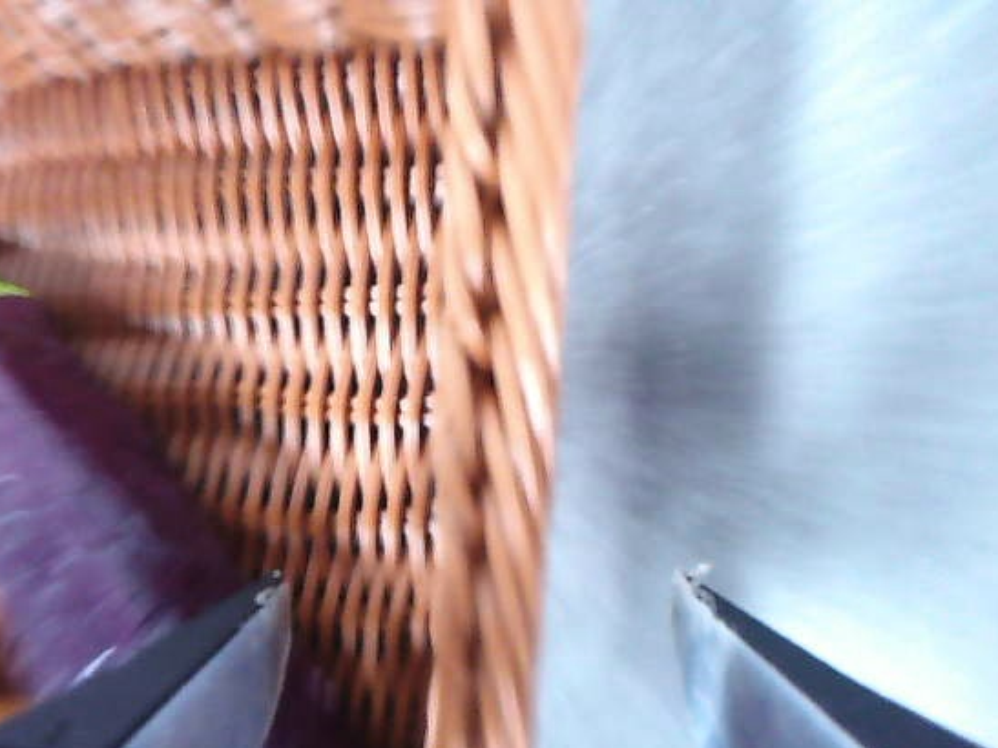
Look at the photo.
Please say distance from gripper finger tip until the eggplant near x=61, y=495.
=> 7.8 centimetres.
